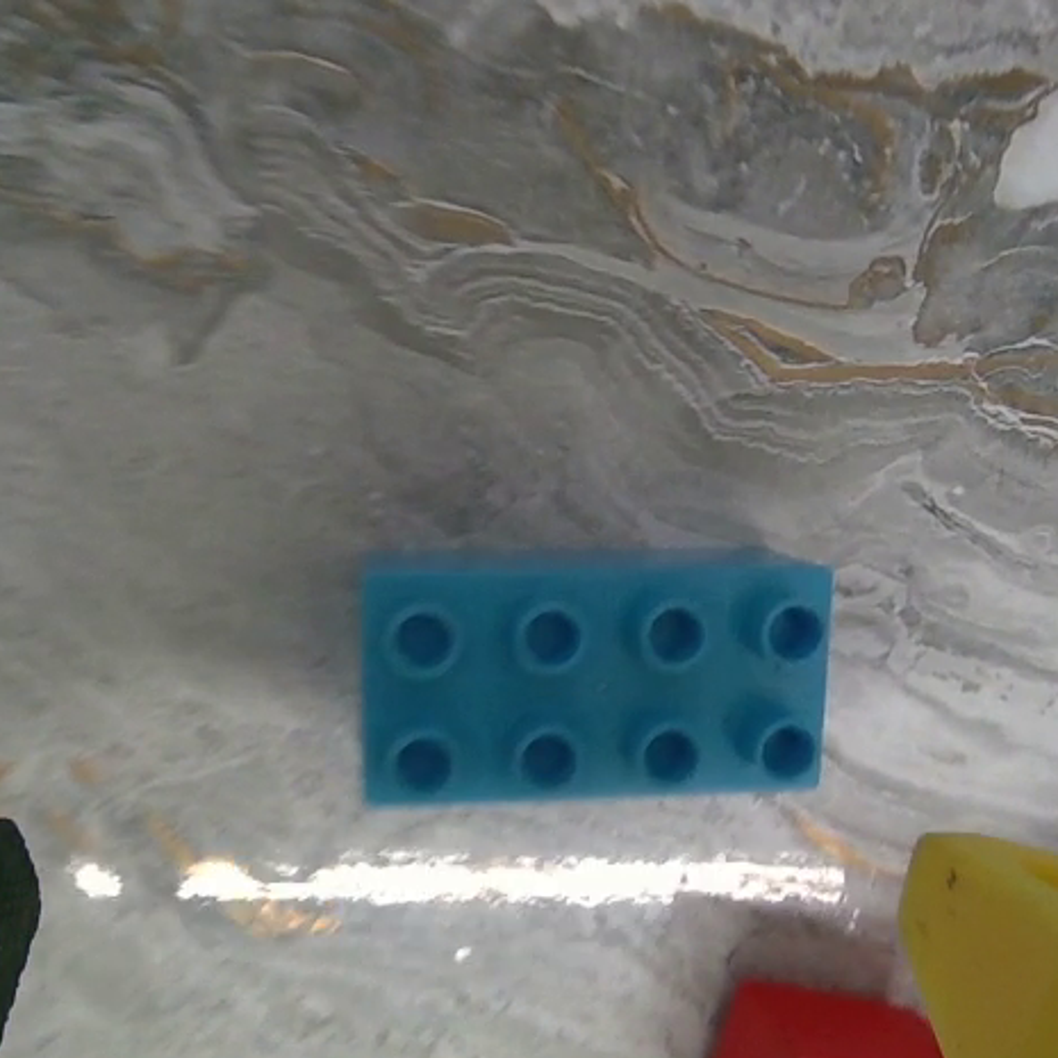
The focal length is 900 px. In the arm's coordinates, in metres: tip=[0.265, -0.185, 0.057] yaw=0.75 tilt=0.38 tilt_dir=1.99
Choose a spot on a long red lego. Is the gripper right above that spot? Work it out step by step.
Long red lego: pixel (790, 1036)
Going straight down, the gripper lands at: (436, 803)
Offset right in the image ≈ 0.052 m
Offset up in the image ≈ -0.041 m
Image right, in the arm's axes = (cos(yaw), sin(yaw)) = (cos(0.75), sin(0.75)) = (0.732, 0.682)
Image up, in the arm's axes = (-sin(yaw), cos(yaw)) = (-0.682, 0.732)
Move = offset right · image right + offset up · image up = 0.052 · (0.732, 0.682) + (-0.041) · (-0.682, 0.732) = (0.066, 0.005) m
New position = tip + move = (0.265, -0.185) + (0.066, 0.005) = (0.331, -0.180) m
Length of the move = √(0.066² + 0.005²) = 0.066 m
Lined up (within 0.02 m)? 0.066 ≥ 0.02, so no
